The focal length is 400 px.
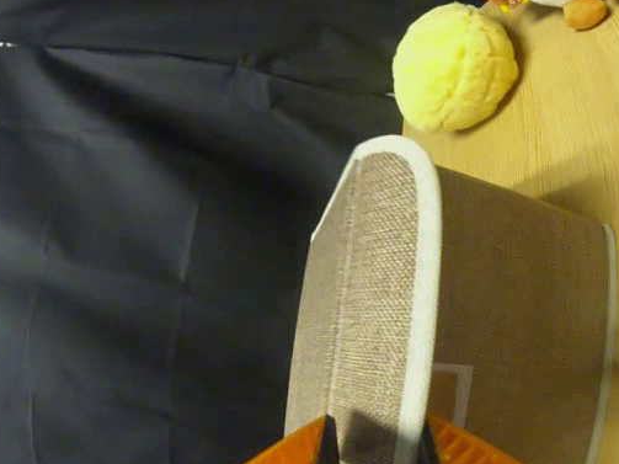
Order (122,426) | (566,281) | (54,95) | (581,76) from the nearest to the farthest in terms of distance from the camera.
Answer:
1. (566,281)
2. (581,76)
3. (122,426)
4. (54,95)

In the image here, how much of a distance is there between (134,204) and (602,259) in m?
0.924

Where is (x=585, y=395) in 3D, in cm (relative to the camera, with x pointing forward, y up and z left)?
(19.3, -11.9, -17.3)

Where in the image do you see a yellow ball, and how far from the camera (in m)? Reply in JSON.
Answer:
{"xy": [454, 67], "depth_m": 0.352}

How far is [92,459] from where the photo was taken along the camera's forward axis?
734 millimetres

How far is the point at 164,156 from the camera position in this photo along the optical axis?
93.9 cm

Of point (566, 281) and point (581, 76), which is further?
point (581, 76)

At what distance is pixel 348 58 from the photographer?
913 millimetres

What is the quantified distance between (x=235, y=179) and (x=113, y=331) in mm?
500

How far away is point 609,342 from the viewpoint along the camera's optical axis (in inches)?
8.32

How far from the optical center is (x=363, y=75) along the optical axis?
927 mm

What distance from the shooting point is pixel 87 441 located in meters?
0.745

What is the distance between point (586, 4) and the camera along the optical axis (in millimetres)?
244

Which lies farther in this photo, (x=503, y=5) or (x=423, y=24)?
(x=423, y=24)

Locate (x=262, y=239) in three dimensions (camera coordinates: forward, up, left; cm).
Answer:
(93.2, -1.9, 10.9)

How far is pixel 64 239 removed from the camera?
0.859 meters

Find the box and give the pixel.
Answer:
(522, 328)

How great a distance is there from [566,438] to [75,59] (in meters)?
1.349

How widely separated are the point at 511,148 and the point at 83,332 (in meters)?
0.938
